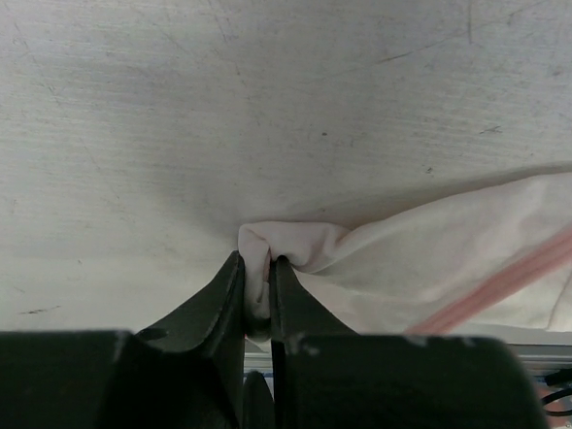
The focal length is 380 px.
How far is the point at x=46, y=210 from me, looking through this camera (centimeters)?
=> Approximately 12.7 cm.
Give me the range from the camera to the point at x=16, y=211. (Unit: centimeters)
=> Approximately 12.7 cm.
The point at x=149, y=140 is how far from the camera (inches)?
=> Approximately 4.1 in.
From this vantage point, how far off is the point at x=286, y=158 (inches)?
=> Approximately 4.4 in.
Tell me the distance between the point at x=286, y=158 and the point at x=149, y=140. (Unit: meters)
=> Approximately 0.039 m.
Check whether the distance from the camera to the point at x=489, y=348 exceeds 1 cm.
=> Yes.
